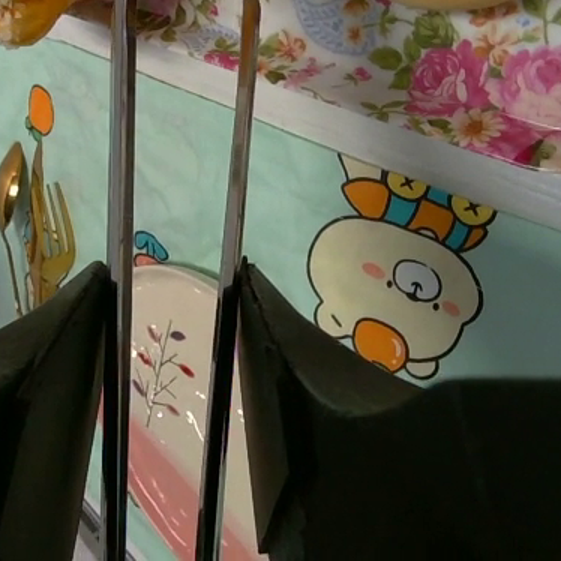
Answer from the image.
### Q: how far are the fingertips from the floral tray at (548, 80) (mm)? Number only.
125

